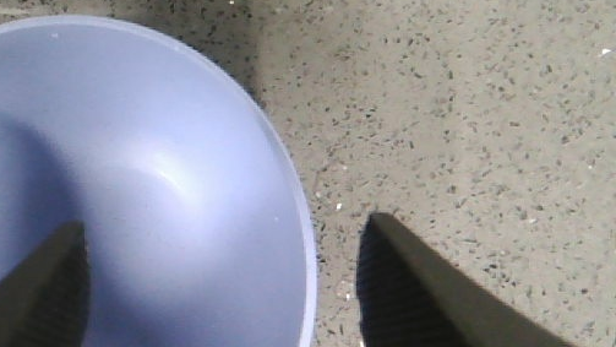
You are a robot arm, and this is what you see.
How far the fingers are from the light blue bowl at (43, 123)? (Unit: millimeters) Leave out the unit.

135

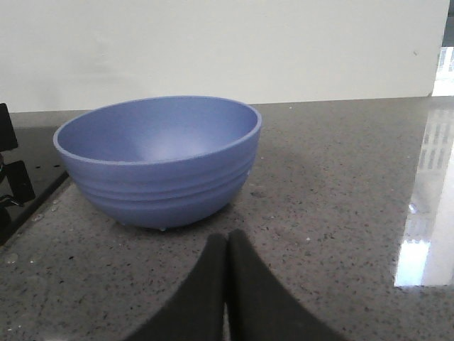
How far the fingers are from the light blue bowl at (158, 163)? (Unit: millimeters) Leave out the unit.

90

